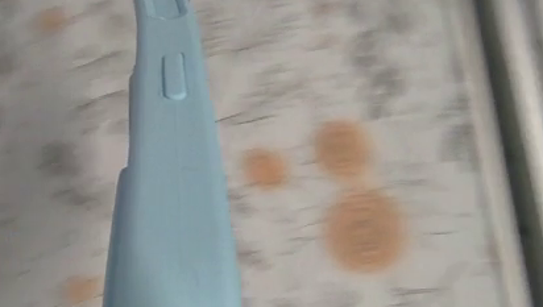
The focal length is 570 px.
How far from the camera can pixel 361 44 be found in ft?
0.994

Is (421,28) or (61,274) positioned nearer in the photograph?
(61,274)

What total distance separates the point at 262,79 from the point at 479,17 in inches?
4.53

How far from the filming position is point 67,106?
0.275 m

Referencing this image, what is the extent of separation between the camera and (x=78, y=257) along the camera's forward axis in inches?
10.30

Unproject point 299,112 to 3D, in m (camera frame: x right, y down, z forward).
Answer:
(0.013, -0.020, 0.291)

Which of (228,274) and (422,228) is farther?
(422,228)

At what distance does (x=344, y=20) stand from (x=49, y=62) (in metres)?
0.152

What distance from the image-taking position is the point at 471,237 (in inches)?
11.48

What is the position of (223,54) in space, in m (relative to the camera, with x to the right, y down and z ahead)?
(-0.025, -0.050, 0.291)

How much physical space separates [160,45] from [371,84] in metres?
0.210

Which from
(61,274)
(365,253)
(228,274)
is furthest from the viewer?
(365,253)

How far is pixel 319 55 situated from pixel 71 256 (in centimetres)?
15.8

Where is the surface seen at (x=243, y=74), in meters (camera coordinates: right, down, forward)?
(-0.015, -0.040, 0.291)

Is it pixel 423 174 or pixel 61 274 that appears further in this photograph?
pixel 423 174

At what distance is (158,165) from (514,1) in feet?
0.938

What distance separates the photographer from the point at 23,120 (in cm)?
27.0

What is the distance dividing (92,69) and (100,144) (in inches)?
1.55

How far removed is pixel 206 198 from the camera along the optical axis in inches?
2.93

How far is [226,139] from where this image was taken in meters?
0.283

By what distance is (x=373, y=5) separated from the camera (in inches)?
12.12

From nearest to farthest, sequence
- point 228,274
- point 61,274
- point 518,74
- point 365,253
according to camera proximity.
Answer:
point 228,274
point 61,274
point 365,253
point 518,74

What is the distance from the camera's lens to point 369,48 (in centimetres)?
30.3
